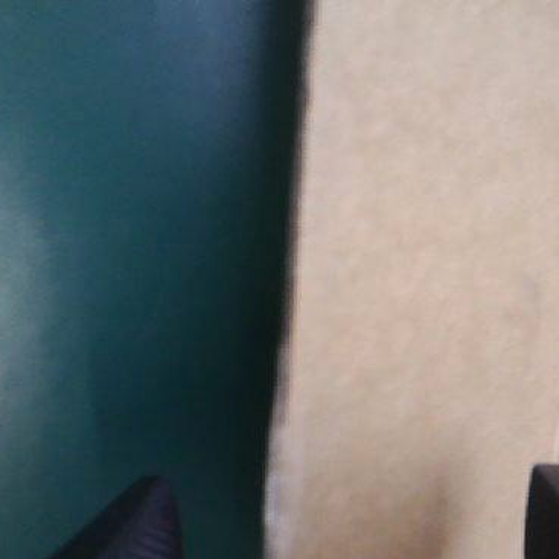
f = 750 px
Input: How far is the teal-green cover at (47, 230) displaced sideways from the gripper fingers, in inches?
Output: Probably 2.4 inches to the left.
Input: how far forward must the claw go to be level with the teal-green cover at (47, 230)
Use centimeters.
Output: Approx. 4.9 centimeters.
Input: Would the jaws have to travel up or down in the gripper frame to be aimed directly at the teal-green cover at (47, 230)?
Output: It's up.
